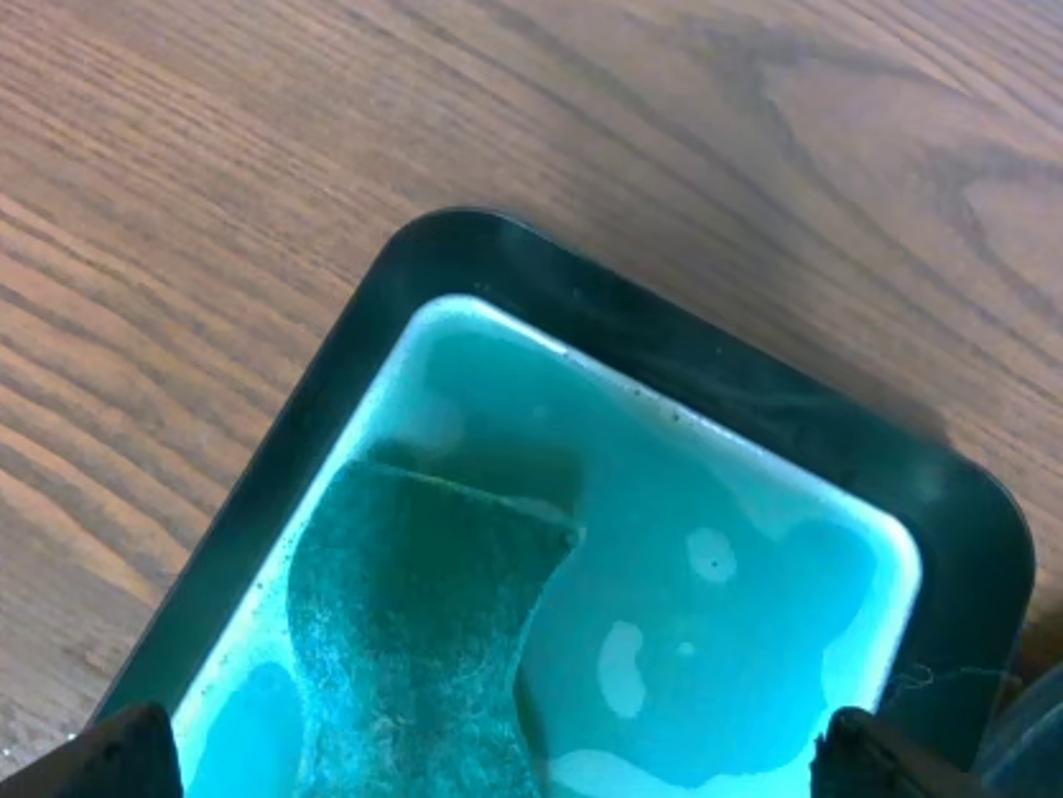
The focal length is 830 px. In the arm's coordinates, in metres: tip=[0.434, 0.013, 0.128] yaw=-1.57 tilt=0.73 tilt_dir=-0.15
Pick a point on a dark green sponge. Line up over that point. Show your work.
Dark green sponge: at (426, 559)
Where the gripper would land: (433, 715)
Error right in the image ≈ -0.003 m
Error up in the image ≈ 0.037 m
Image right, in the arm's axes = (cos(yaw), sin(yaw)) = (cos(-1.57), sin(-1.57)) = (0.001, -1.000)
Image up, in the arm's axes = (-sin(yaw), cos(yaw)) = (1.000, 0.001)
Move = error right × image right + error up × image up = -0.003 × (0.001, -1.000) + 0.037 × (1.000, 0.001) = (0.037, 0.003) m
Goal = tip + move = (0.434, 0.013) + (0.037, 0.003) = (0.471, 0.016) m
Length of the move = √(0.037² + 0.003²) = 0.037 m
Lined up before the move (within 0.02 m)? 0.037 ≥ 0.02, so no
